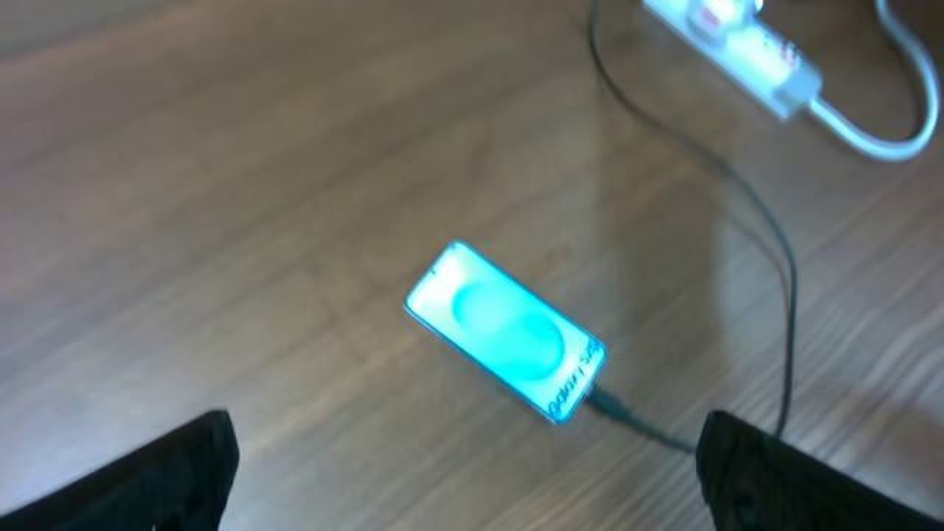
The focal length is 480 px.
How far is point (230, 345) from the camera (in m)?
0.329
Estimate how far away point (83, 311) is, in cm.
32.3
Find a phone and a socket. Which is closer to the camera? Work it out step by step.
Phone: at (508, 332), depth ≈ 35.2 cm
Socket: at (738, 36), depth ≈ 47.9 cm
Depths: 35.2 < 47.9
Closer: phone
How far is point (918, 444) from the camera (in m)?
0.380
